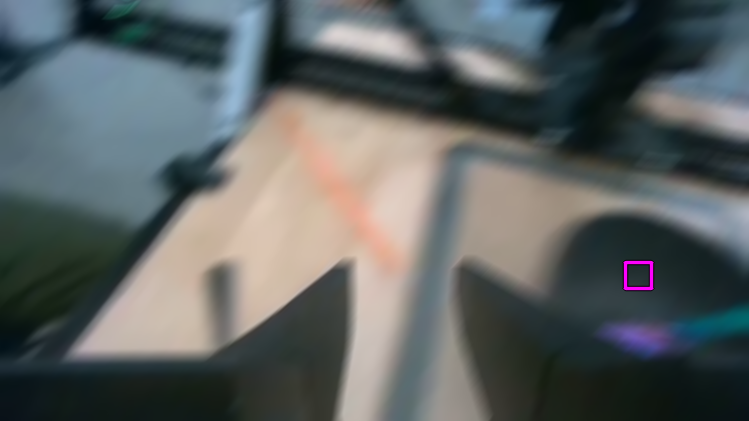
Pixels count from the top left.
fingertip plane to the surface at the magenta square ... 14.1 cm.
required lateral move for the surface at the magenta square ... Right.
